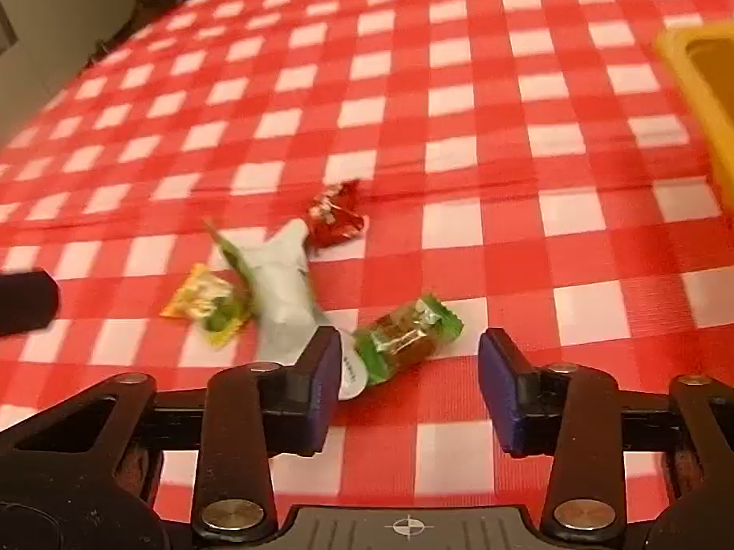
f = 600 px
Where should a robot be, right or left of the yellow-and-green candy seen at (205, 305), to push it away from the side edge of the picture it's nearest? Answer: Left.
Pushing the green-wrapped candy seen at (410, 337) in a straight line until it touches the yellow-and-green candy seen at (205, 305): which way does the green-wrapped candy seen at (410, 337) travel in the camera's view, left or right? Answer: Left.
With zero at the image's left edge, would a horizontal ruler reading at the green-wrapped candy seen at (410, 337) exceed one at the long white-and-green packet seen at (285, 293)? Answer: Yes.
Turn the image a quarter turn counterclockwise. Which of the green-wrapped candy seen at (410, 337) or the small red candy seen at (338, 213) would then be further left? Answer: The small red candy.
